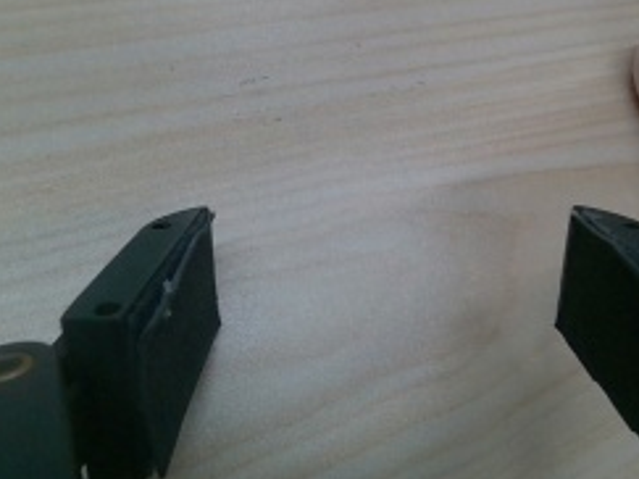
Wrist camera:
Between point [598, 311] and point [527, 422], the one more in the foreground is point [598, 311].
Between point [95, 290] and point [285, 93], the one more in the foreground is point [95, 290].
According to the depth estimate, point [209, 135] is 0.122 m from the camera.
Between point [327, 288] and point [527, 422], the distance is 0.048 m.
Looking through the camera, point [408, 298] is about 0.119 m away.
